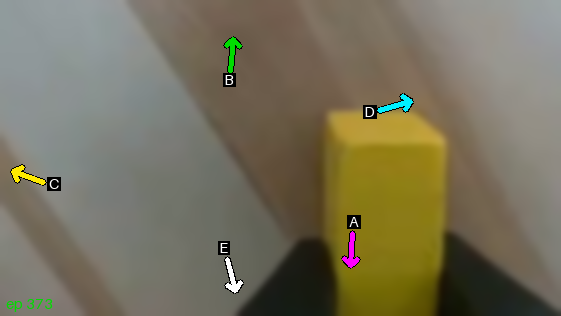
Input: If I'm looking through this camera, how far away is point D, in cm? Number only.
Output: 10.9
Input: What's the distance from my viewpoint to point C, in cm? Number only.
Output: 12.8
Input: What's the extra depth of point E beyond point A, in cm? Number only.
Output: 3.6
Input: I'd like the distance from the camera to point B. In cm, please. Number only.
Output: 11.2
